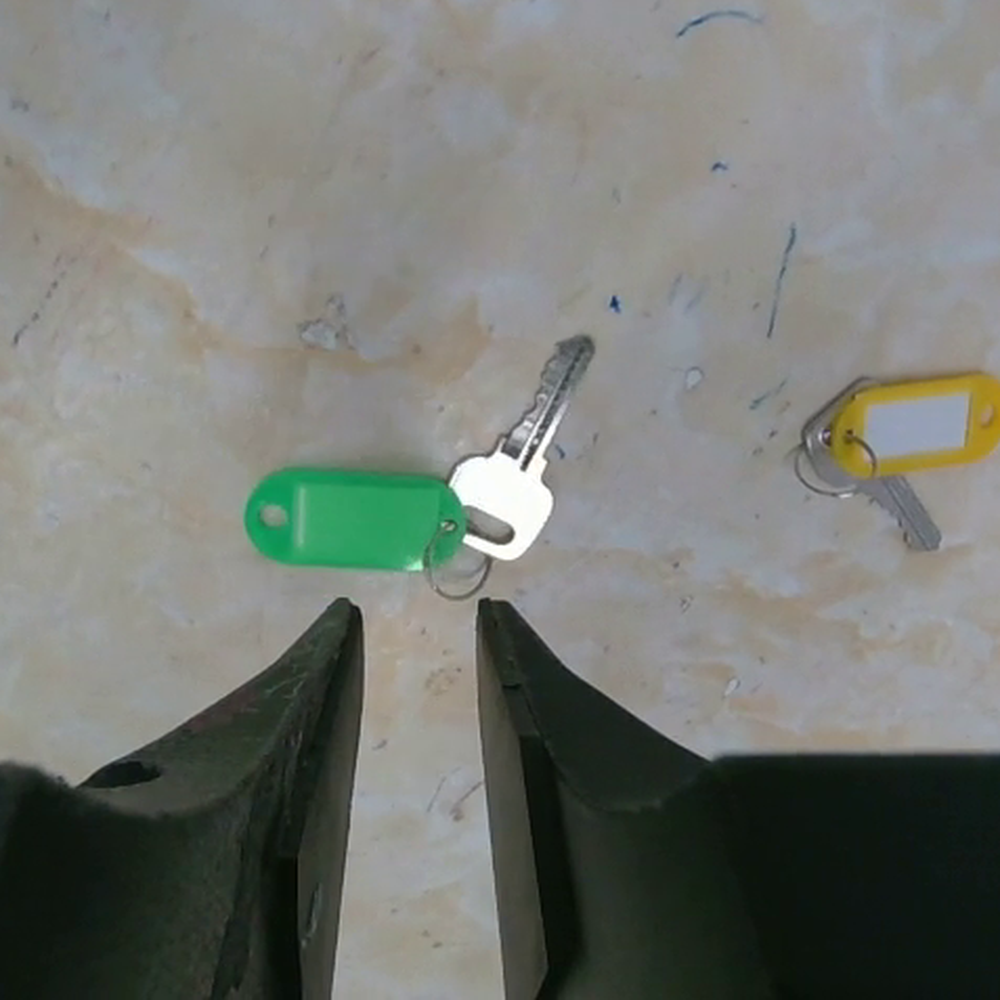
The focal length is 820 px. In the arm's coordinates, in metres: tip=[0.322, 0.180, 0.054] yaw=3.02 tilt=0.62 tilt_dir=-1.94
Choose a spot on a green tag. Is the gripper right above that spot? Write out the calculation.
Green tag: pixel (307, 516)
Going straight down, the gripper lands at: (397, 550)
Offset right in the picture ≈ -0.020 m
Offset up in the picture ≈ 0.009 m
Picture right, in the arm's axes = (cos(yaw), sin(yaw)) = (cos(3.02), sin(3.02)) = (-0.993, 0.121)
Picture up, in the arm's axes = (-sin(yaw), cos(yaw)) = (-0.121, -0.993)
Move = offset right · picture right + offset up · picture up = -0.020 · (-0.993, 0.121) + 0.009 · (-0.121, -0.993) = (0.019, -0.011) m
Goal = tip + move = (0.322, 0.180) + (0.019, -0.011) = (0.341, 0.169) m
Distance to move = √(0.019² + (-0.011)²) = 0.022 m
Lined up (within 0.02 m)? 0.022 ≥ 0.02, so no
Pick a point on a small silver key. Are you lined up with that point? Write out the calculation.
Small silver key: pixel (889, 491)
Going straight down, the gripper lands at: (397, 550)
Offset right in the picture ≈ 0.124 m
Offset up in the picture ≈ 0.008 m
Picture right, in the arm's axes = (cos(yaw), sin(yaw)) = (cos(3.02), sin(3.02)) = (-0.993, 0.121)
Picture up, in the arm's axes = (-sin(yaw), cos(yaw)) = (-0.121, -0.993)
Move = offset right · picture right + offset up · picture up = 0.124 · (-0.993, 0.121) + 0.008 · (-0.121, -0.993) = (-0.124, 0.007) m
Goal = tip + move = (0.322, 0.180) + (-0.124, 0.007) = (0.198, 0.187) m
Distance to move = √((-0.124)² + 0.007²) = 0.124 m
Lined up (within 0.02 m)? 0.124 ≥ 0.02, so no
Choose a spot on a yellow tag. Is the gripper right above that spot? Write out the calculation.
Yellow tag: pixel (940, 422)
Going straight down, the gripper lands at: (397, 550)
Offset right in the picture ≈ 0.132 m
Offset up in the picture ≈ 0.026 m
Picture right, in the arm's axes = (cos(yaw), sin(yaw)) = (cos(3.02), sin(3.02)) = (-0.993, 0.121)
Picture up, in the arm's axes = (-sin(yaw), cos(yaw)) = (-0.121, -0.993)
Move = offset right · picture right + offset up · picture up = 0.132 · (-0.993, 0.121) + 0.026 · (-0.121, -0.993) = (-0.134, -0.010) m
Goal = tip + move = (0.322, 0.180) + (-0.134, -0.010) = (0.188, 0.170) m
Distance to move = √((-0.134)² + (-0.010)²) = 0.134 m
Lined up (within 0.02 m)? 0.134 ≥ 0.02, so no
